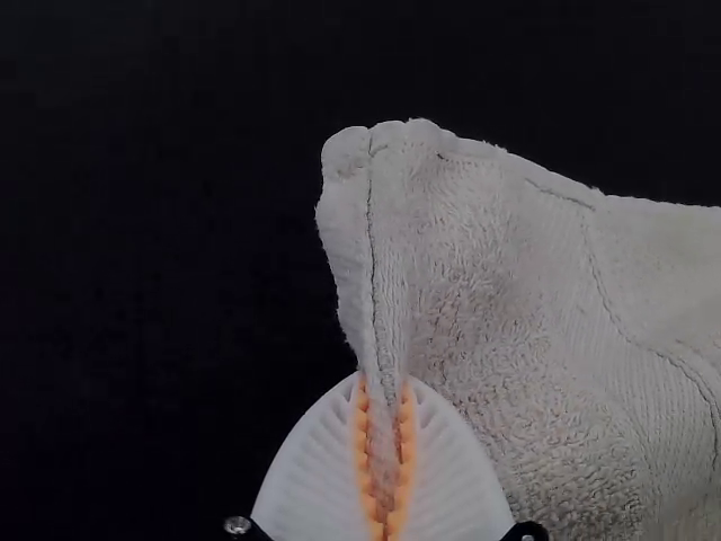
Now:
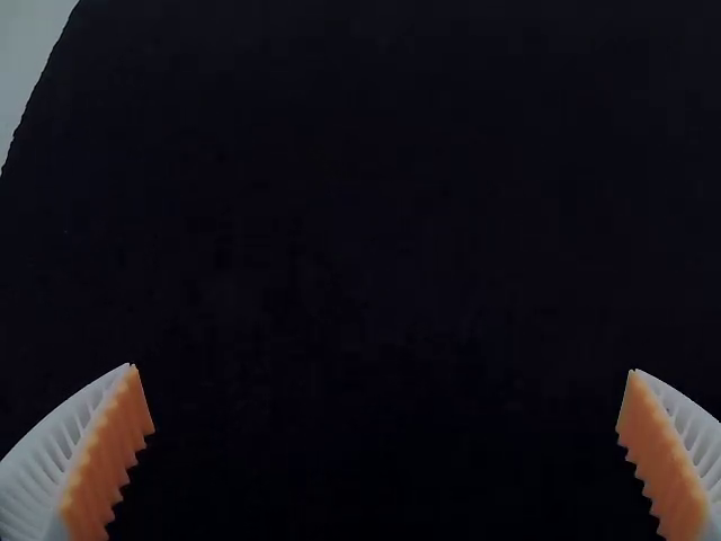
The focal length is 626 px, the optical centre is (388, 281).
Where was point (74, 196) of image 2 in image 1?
out of view
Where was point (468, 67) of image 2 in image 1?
[349, 29]
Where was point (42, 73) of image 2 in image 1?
out of view
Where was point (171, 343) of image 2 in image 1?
[36, 451]
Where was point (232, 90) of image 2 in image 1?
[80, 117]
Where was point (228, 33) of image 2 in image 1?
[80, 43]
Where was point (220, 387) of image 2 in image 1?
[87, 499]
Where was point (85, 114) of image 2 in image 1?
out of view
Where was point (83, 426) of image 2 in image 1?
on the gripper
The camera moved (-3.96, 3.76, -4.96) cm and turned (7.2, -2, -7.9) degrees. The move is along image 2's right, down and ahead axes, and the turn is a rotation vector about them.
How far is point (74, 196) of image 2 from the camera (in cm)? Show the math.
Match in image 1: out of view, so can't triangulate
Estimated depth ≈ 24.7 cm
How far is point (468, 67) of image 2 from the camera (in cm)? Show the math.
Match in image 1: (349, 29)
Lens distortion: too large to triangulate
Estimated depth ≈ 33.0 cm
